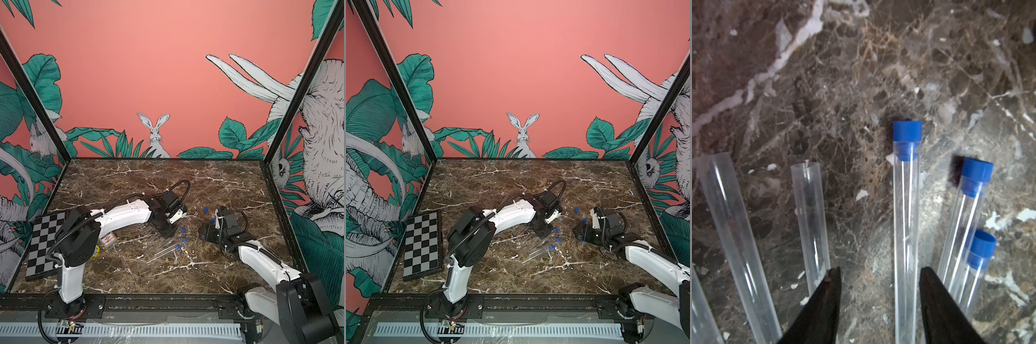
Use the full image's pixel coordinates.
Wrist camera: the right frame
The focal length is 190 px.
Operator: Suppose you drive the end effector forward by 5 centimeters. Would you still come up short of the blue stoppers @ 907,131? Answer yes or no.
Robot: No.
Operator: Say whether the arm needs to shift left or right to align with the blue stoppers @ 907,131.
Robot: Right.
